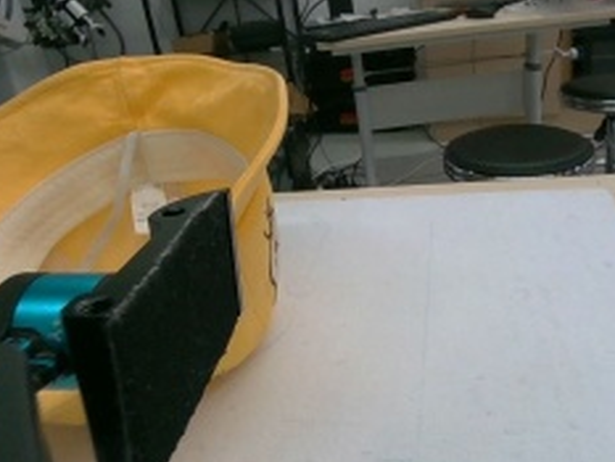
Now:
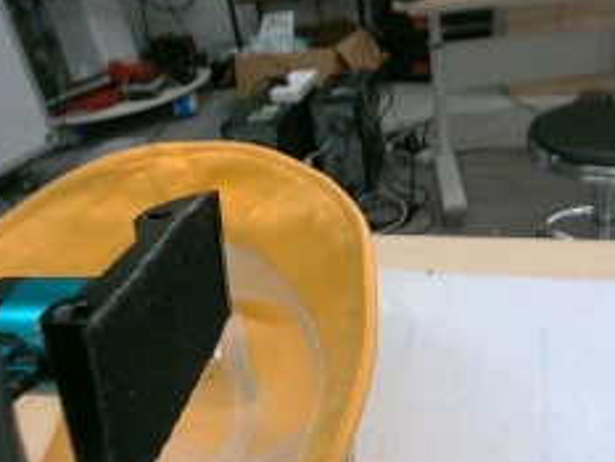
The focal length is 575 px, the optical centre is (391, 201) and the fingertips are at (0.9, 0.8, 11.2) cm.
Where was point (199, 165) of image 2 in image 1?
[156, 71]
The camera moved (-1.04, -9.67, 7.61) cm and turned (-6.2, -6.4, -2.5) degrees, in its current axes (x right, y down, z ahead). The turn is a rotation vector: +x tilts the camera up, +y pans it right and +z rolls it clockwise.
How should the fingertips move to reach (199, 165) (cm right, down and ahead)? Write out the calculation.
Match in image 1: (156, 71)
Lens distortion: small
Without the rotation = (156, 71) rotated by (6.2, 6.4, 2.5) degrees = (229, 1)
Disparity in y = 1 − 165 = -164 px
Pixels from centre = 1 − 201 = -200 px
Depth = (focal length × move down − pixels from centre × move ahead) / disparity = (575 × (-9.67) − (-200) × 7.61) / (-164) = (-5560.25 − (-1522)) / (-164) = -4038.25 / (-164) = 24.6 cm
Right of the camera = (x − centre x) × depth / focal length = (199 − 391) × 24.6 / 575 = -8.2 cm
Down from the camera = (y − centre y) × depth / focal length = (165 − 201) × 24.6 / 575 = -1.5 cm
From the fingertips = (right, down, depth) − fingertips = (-8.2, -1.5, 24.6) − (0.9, 0.8, 11.2) = (-9.1, -2.3, 13.4) cm
Between the fingers? no
